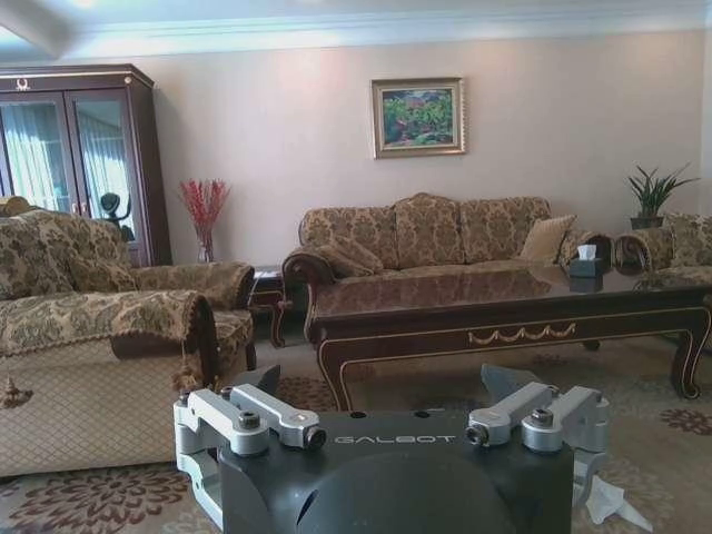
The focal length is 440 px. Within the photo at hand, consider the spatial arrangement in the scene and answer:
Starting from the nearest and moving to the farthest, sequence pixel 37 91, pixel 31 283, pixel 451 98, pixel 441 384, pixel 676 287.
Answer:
pixel 31 283 < pixel 676 287 < pixel 441 384 < pixel 37 91 < pixel 451 98

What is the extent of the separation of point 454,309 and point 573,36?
3.307 m

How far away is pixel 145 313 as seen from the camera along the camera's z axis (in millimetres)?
1366

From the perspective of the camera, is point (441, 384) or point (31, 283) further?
point (441, 384)

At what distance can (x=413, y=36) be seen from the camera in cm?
362.4

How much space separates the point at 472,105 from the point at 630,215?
1.752 meters

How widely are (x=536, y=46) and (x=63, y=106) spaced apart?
3.748 metres

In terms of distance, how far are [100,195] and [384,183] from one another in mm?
2218

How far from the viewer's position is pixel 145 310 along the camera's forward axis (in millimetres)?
1370

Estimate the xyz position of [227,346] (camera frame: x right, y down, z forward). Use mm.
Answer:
(-531, 295, 1780)

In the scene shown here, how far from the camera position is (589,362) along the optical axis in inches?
94.52

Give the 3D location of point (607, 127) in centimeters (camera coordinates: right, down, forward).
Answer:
(219.6, -129.2, 383.1)

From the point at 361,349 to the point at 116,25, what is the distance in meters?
3.427

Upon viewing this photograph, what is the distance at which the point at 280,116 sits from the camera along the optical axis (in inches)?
142.87

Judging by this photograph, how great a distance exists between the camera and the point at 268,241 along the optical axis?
3.746 metres

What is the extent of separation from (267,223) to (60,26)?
2184 mm

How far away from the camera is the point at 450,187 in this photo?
3.801 metres

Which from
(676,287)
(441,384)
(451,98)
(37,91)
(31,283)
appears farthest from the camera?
(451,98)

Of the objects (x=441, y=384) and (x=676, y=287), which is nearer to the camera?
(x=676, y=287)

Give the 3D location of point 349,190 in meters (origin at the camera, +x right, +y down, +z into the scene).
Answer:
(-0.072, -0.709, 3.744)

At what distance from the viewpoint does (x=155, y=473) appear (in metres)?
1.585

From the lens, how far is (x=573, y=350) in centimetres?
257.9

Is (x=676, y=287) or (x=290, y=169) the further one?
(x=290, y=169)
